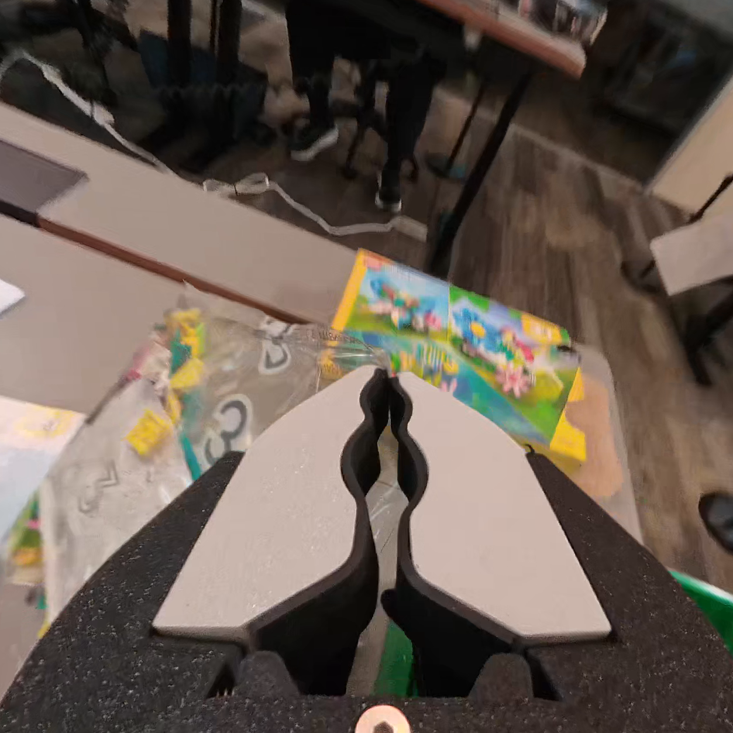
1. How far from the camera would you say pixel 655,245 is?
Looking through the camera, pixel 655,245 is about 2.326 m away.
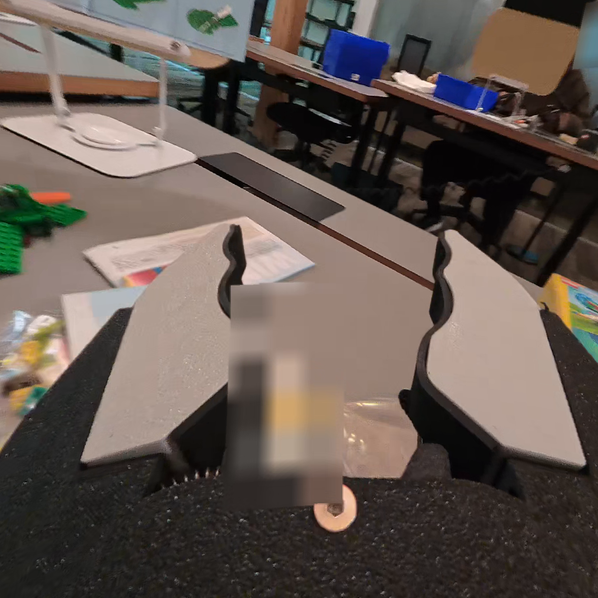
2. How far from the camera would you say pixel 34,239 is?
Looking through the camera, pixel 34,239 is about 0.369 m away.
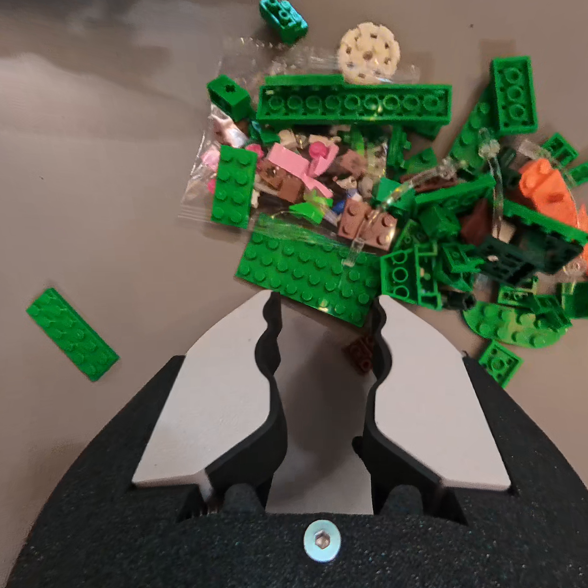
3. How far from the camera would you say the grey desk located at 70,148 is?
Looking through the camera, the grey desk located at 70,148 is about 0.177 m away.
